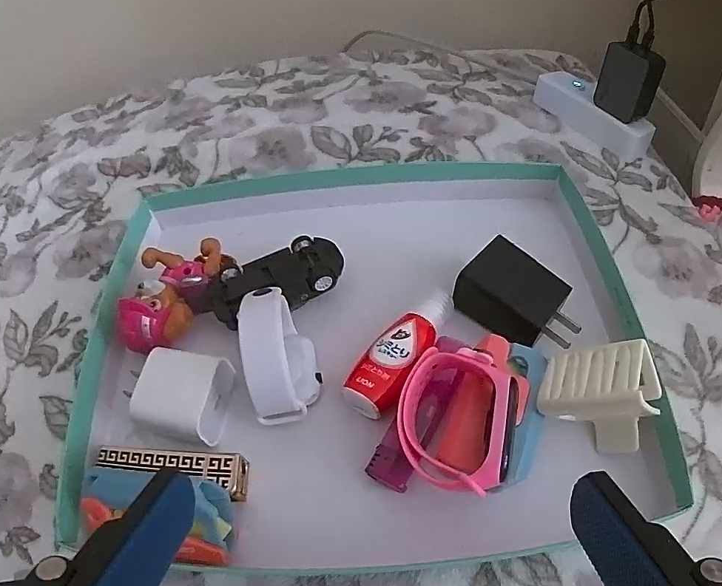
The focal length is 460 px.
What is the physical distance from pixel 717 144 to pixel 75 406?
495 mm

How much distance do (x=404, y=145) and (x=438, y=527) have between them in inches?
11.04

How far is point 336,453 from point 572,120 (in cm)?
35.1

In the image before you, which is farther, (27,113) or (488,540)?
(27,113)

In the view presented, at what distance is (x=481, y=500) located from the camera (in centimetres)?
18.2

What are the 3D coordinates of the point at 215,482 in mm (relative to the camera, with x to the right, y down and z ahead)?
(-62, 79, 173)

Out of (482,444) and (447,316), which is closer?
(482,444)

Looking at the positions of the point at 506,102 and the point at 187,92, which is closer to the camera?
the point at 506,102

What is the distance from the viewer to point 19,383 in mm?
242

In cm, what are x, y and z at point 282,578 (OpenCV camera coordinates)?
(-3.6, 12.4, 17.0)

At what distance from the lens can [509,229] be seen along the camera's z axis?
0.935 feet

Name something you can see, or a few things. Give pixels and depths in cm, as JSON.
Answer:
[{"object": "tray", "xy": [608, 273], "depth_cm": 23.4}, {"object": "pink watch", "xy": [464, 421], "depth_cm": 18.7}]

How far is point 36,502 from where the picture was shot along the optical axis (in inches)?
7.56

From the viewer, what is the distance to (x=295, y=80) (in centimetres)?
44.3

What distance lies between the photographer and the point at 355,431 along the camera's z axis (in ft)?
0.685

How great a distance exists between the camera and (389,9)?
0.470m

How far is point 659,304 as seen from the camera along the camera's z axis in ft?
0.800

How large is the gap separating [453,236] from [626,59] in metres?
0.220
